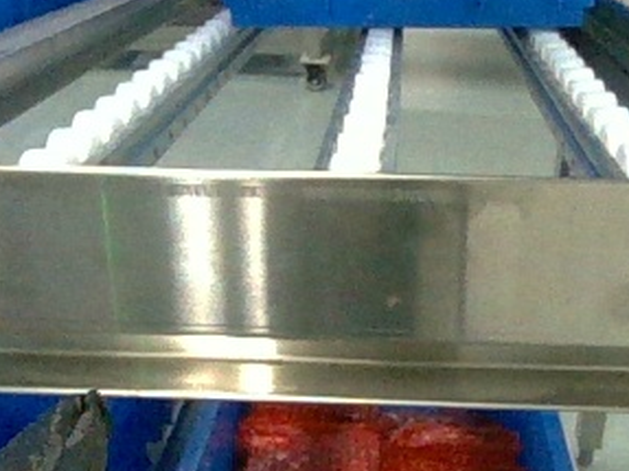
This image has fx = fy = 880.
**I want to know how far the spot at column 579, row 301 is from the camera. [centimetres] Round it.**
approximately 33 centimetres

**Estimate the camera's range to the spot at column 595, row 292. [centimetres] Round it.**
approximately 32 centimetres

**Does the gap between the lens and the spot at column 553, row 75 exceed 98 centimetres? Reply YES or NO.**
NO

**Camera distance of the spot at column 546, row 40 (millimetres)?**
approximately 724 millimetres

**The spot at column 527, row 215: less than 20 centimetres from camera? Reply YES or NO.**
NO

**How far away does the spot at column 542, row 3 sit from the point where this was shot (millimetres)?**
approximately 758 millimetres

